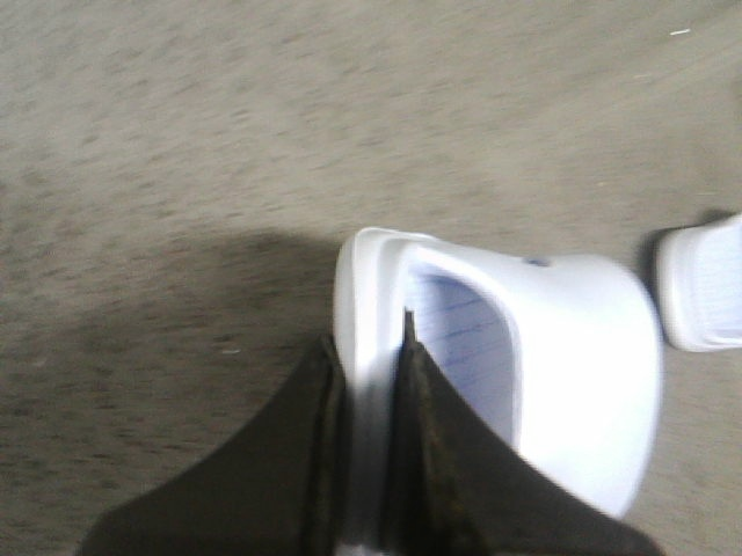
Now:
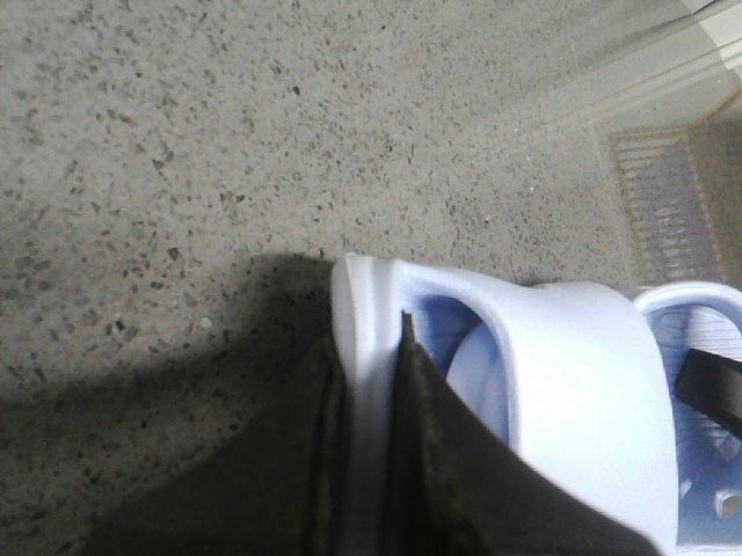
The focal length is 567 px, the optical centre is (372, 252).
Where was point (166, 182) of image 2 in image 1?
hidden
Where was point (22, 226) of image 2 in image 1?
hidden
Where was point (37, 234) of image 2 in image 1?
hidden
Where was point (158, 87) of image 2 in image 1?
hidden
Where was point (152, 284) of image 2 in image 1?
hidden
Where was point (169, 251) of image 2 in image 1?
hidden
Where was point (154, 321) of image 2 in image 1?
hidden
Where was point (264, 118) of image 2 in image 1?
hidden
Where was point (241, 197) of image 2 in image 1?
hidden
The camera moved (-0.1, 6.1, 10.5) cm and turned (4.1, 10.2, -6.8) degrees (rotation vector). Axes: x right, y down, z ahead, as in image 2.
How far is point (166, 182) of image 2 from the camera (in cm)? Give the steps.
Match in image 1: hidden, so can't triangulate
Estimated depth ≈ 13.9 cm
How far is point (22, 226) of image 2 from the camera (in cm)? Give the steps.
Match in image 1: hidden, so can't triangulate
Estimated depth ≈ 11.3 cm
